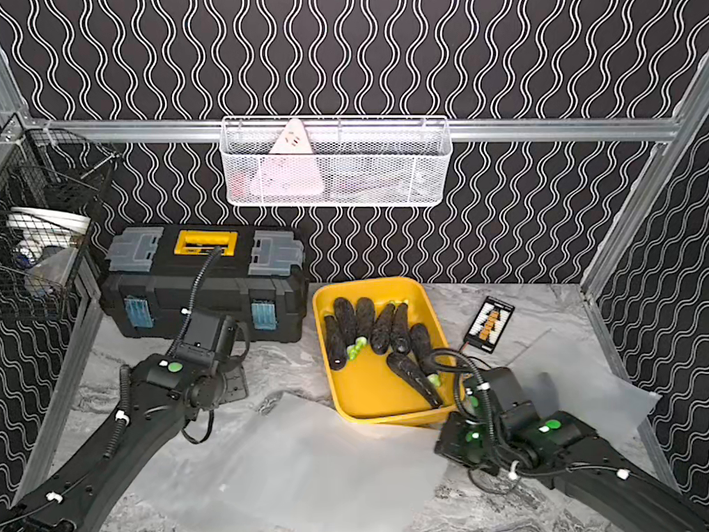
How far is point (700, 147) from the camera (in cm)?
92.4
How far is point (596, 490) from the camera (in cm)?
53.3
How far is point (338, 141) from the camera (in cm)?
94.6
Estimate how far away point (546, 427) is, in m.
0.603
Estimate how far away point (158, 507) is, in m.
0.903
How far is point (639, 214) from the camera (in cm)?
107.5
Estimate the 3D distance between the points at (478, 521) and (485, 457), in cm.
24.2
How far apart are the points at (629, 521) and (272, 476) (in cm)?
55.0
